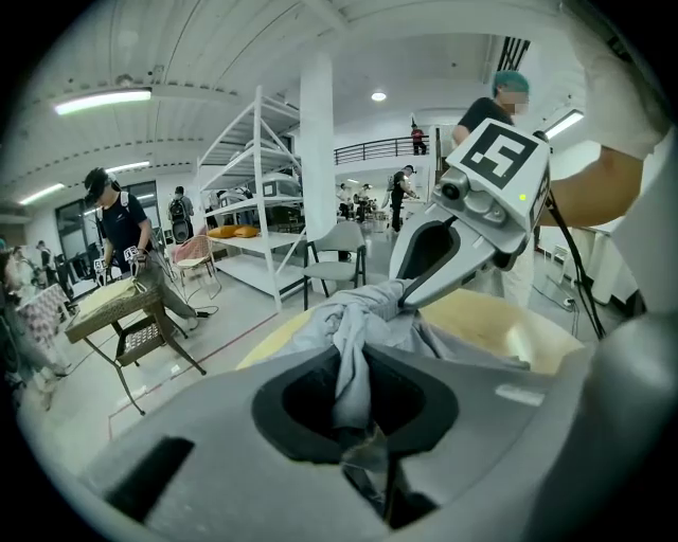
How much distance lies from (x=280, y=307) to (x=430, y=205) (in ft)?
5.166

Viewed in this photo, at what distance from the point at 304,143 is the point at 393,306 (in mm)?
1693

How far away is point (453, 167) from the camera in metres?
0.117

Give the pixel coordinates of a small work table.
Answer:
(111, 308)

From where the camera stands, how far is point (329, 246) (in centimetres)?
144.2

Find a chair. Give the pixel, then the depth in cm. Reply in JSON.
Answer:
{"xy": [337, 255], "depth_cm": 176.3}

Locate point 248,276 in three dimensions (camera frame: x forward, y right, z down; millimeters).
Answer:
(1848, -1230, 120)

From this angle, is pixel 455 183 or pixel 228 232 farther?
pixel 228 232

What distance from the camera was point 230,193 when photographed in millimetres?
1840

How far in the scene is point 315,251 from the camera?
1.409 m

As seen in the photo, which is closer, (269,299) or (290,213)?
(269,299)

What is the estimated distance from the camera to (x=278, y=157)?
4.174 feet

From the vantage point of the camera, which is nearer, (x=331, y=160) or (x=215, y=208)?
(x=331, y=160)

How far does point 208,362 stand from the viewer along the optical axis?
0.832 metres

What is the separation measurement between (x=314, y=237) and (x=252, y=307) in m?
0.977

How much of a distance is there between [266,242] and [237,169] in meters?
0.998

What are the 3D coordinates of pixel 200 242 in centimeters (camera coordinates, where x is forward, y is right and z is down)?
(203.2, -231.1, -39.1)

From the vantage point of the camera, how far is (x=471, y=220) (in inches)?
4.69

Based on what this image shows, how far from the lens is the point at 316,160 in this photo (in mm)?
1277
